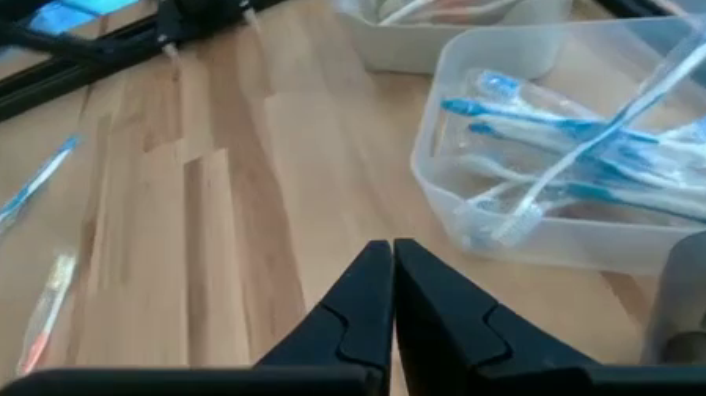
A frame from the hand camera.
Of the two, the spot at pixel [577, 258] and the spot at pixel [452, 22], the farther is the spot at pixel [452, 22].
Seen from the camera, the spot at pixel [134, 51] lies at a depth of 24.3 in.
The distance between the lens and the spot at pixel [198, 212] is 17.0 in.
Looking through the camera, the spot at pixel [172, 63] is about 23.7 in away.
The spot at pixel [134, 51] lies at a distance from the spot at pixel [536, 146] of about 20.0 in.
Measured from the camera, the spot at pixel [307, 250] is 14.8 in away.
From the lens, the spot at pixel [536, 146] is about 12.8 in away.
